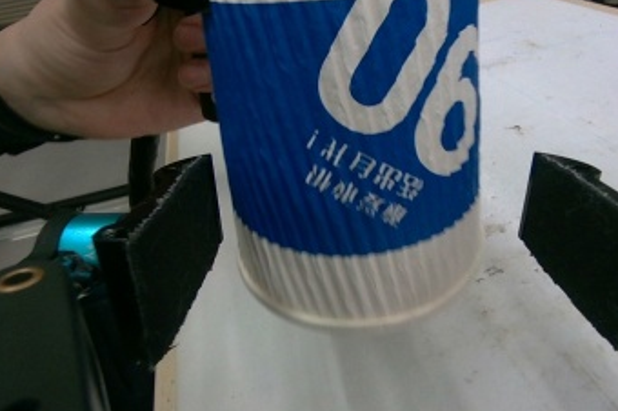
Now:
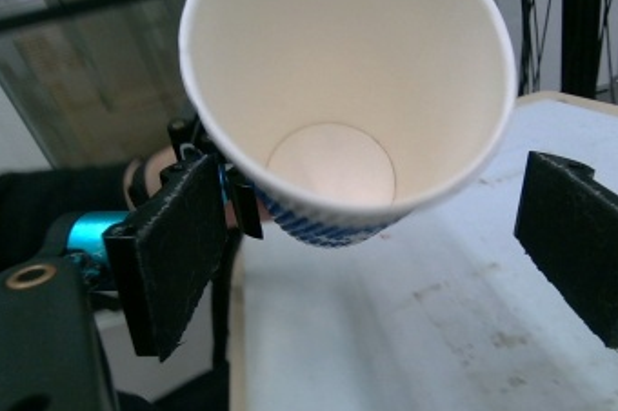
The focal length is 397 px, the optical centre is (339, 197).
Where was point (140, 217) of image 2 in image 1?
on the gripper
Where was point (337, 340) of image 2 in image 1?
hidden
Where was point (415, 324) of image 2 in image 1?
hidden
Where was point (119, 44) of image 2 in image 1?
out of view
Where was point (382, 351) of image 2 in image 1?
hidden
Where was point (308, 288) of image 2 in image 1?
hidden
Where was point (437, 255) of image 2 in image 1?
hidden
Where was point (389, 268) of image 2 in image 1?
hidden
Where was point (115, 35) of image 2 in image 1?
out of view
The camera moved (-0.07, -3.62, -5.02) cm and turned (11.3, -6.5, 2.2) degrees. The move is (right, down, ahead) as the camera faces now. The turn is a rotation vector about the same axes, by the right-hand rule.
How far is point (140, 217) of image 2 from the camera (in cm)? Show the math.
Same point in image 1: it moves with the camera, so can't triangulate
Depth by eye ~ 7.4 cm
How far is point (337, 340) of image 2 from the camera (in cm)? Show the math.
Same point in image 1: hidden, so can't triangulate
Depth by eye ~ 29.2 cm
